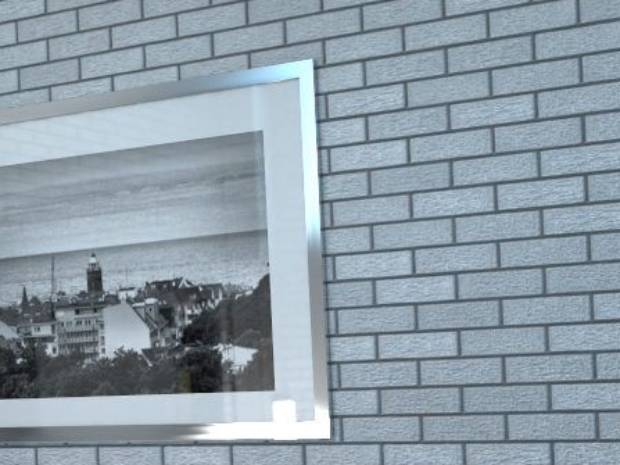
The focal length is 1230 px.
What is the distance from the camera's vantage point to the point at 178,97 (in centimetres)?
357

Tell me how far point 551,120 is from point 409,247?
0.49 metres

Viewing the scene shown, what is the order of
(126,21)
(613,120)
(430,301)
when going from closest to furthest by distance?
(613,120), (430,301), (126,21)

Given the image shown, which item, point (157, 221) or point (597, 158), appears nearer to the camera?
point (597, 158)

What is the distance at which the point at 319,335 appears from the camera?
328 cm

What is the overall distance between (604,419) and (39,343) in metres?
1.76

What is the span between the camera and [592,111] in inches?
117

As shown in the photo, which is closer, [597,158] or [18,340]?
[597,158]

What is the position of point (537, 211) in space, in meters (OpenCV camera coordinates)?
(0.56, -0.05, 3.01)

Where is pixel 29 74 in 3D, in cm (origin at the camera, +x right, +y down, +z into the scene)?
(-84, -47, 387)

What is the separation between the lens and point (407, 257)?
3.19m

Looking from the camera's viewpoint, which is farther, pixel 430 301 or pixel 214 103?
pixel 214 103

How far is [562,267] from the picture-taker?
2.97 meters

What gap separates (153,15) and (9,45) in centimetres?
54

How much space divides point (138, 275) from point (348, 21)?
95cm

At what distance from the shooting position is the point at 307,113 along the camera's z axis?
334 centimetres

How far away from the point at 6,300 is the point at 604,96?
76.3 inches

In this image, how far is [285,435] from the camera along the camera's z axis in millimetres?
3317

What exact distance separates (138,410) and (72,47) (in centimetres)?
109

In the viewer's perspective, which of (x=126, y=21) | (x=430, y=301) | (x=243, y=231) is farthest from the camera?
(x=126, y=21)

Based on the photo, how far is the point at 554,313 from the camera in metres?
2.98

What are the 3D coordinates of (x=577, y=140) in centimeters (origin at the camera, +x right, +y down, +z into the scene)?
(65, -22, 297)

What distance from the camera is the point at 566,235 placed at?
297 cm
